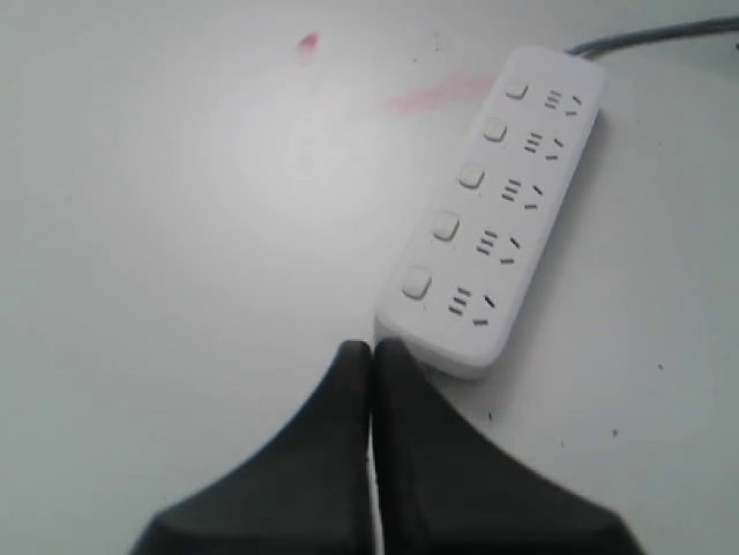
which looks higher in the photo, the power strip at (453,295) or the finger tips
the power strip at (453,295)
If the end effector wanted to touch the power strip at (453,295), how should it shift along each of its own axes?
right: 45 millimeters, down: 59 millimeters and forward: 180 millimeters
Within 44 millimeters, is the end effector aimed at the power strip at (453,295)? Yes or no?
no
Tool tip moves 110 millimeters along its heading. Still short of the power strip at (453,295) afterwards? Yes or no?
yes
